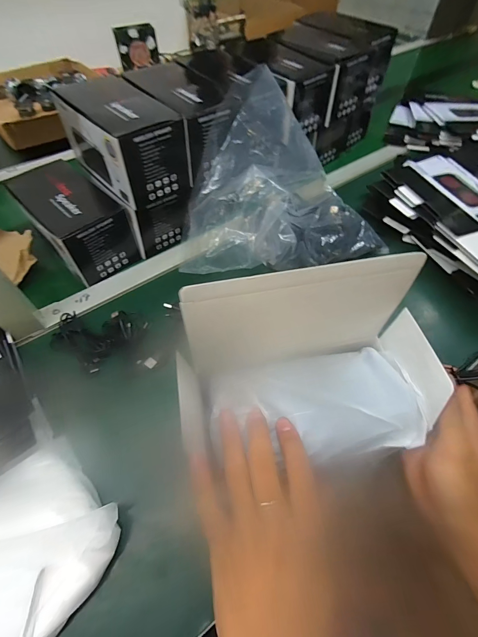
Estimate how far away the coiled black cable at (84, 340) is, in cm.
42.5
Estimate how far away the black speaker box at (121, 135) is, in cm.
47.3
